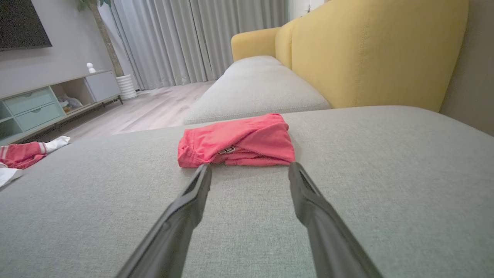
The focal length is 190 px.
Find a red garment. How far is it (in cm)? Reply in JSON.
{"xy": [251, 140], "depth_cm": 27.0}
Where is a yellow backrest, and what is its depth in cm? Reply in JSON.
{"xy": [376, 46], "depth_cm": 50.0}
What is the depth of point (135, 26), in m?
3.249
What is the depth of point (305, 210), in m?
0.082
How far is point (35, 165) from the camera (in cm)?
42.3
